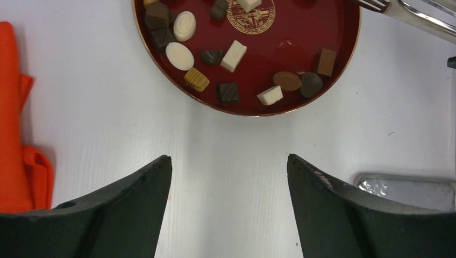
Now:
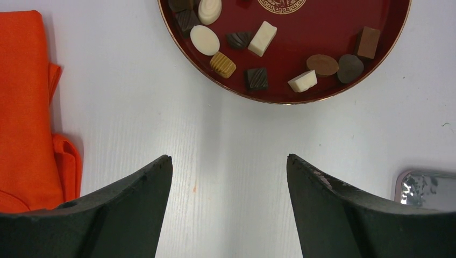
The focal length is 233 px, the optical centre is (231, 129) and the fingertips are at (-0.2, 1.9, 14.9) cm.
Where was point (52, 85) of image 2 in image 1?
[23, 96]
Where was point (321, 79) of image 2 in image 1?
[286, 93]
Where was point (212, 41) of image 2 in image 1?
[186, 57]
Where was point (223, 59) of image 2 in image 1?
[197, 75]
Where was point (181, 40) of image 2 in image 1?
[156, 55]
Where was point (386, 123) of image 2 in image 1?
[343, 133]
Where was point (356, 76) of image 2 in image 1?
[316, 91]
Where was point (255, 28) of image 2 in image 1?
[227, 47]
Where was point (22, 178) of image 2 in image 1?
out of view
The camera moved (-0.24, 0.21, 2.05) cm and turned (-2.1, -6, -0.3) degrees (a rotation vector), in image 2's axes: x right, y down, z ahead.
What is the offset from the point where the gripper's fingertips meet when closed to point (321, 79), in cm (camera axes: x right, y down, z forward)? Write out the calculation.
Match in image 1: (286, 93)
Lens distortion: small
Corrected for the turn = (286, 93) rotated by (2.1, 6, 0.3) degrees = (313, 83)
Shift in x = 313 - 321 = -8 px, too small to triangulate
Estimated depth ≈ 28.3 cm
Right of the camera = (x - centre x) · depth / focal length = (321 - 231) · 28.3 / 233 = 10.9 cm
Down from the camera = (y - centre y) · depth / focal length = (79 - 129) · 28.3 / 233 = -6.1 cm
Offset = (right, down, depth) - fingertips = (10.9, -6.1, 28.3) - (-0.2, 1.9, 14.9) = (11.1, -8.0, 13.4) cm
Between the fingers? no
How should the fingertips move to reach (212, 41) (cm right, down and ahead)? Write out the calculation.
Match in image 1: (186, 57)
Lens distortion: small
Corrected for the turn = (186, 57) rotated by (2.1, 6, 0.3) degrees = (211, 48)
Shift in y = 48 - 41 = 7 px, too small to triangulate
Estimated depth ≈ 26.9 cm
Right of the camera ≈ -2.3 cm
Down from the camera ≈ -10.3 cm
Offset = (right, down, depth) - fingertips = (-2.3, -10.3, 26.9) - (-0.2, 1.9, 14.9) = (-2.1, -12.2, 12.0) cm
Between the fingers? no
